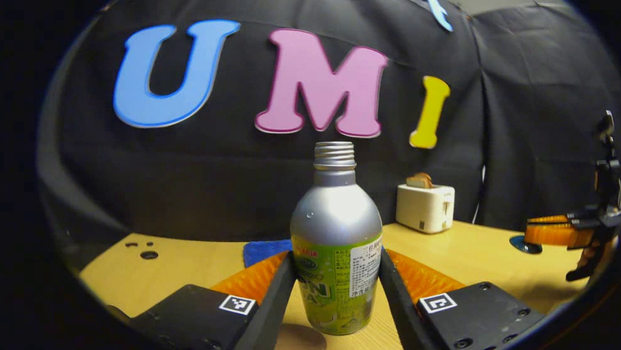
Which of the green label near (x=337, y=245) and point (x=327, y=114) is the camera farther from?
point (x=327, y=114)
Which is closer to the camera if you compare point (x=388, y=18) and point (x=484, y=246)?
point (x=484, y=246)
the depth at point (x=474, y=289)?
approximately 5.6 centimetres
